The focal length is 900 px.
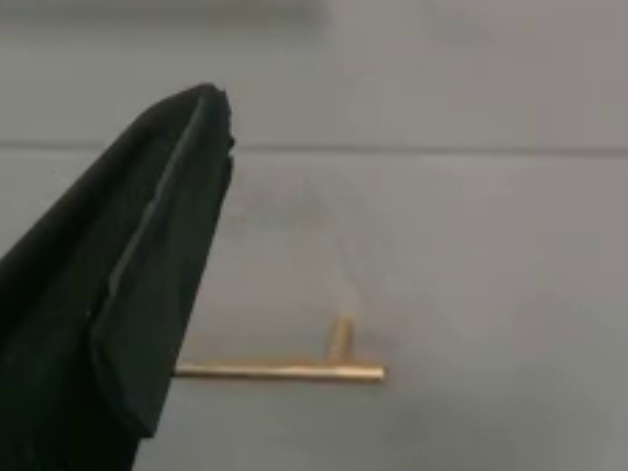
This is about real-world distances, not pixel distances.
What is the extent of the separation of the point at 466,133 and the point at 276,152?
0.257 ft

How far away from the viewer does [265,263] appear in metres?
0.434

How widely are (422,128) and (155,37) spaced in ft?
0.341

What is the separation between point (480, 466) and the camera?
0.561 metres

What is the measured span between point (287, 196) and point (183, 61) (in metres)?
0.078

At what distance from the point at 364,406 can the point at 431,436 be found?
0.049 m

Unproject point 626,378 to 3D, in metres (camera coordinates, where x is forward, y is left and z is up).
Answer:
(0.468, -0.165, -0.077)

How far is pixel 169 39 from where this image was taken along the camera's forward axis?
34.0 cm

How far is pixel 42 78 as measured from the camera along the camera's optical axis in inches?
14.35

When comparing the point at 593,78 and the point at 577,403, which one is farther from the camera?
the point at 577,403

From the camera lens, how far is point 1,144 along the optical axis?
0.398 metres

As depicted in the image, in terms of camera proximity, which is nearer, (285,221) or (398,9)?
(398,9)

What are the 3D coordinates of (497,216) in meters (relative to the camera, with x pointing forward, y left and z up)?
(0.386, -0.079, 0.008)

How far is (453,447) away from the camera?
54.7 centimetres

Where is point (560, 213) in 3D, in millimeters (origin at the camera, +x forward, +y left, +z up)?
(379, -105, 9)

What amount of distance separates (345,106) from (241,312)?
15.3cm

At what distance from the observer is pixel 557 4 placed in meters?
0.298

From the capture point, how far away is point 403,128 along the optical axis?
35.5cm

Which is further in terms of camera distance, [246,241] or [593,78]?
[246,241]

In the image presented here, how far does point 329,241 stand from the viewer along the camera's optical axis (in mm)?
415

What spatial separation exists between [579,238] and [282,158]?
133mm
